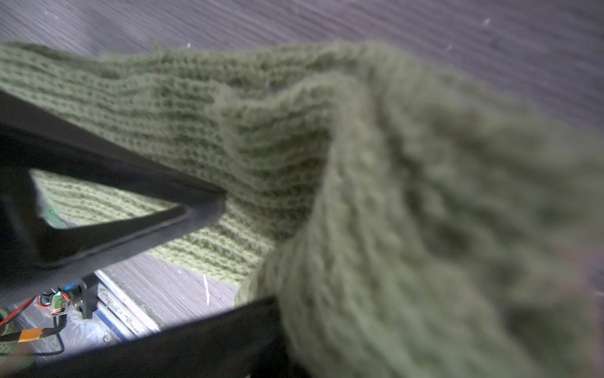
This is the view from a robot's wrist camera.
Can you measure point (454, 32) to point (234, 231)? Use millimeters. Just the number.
106
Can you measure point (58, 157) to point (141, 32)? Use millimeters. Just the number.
85
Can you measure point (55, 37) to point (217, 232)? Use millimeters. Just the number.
169
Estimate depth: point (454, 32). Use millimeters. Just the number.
64
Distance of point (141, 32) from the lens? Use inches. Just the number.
4.3
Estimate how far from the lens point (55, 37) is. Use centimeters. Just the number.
13.9
